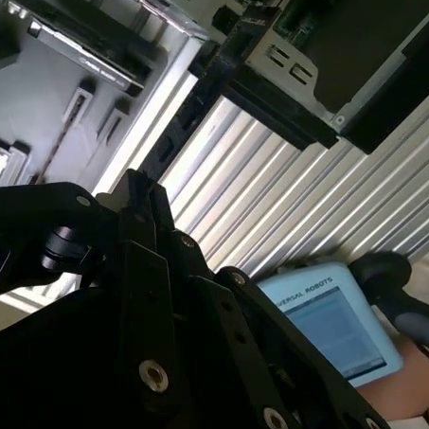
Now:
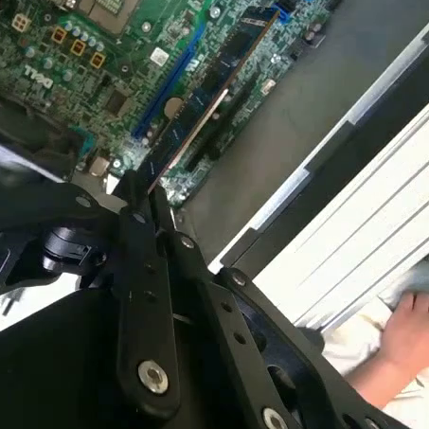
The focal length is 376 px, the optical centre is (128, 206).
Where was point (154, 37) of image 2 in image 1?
out of view
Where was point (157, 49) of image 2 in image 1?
out of view
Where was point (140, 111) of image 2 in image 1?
out of view
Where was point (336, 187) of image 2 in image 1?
out of view
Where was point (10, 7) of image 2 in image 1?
out of view
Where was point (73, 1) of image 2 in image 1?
out of view
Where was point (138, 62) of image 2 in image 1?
out of view
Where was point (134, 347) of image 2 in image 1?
on the gripper
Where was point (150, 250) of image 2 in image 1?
on the gripper
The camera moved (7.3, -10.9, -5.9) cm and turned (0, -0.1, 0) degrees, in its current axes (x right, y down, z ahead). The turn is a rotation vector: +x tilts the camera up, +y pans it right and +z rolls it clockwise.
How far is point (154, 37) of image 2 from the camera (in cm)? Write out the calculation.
In image 1: out of view, so can't triangulate
Estimated depth ≈ 31.3 cm
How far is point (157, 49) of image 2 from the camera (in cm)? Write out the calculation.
In image 1: out of view, so can't triangulate
Estimated depth ≈ 31.7 cm
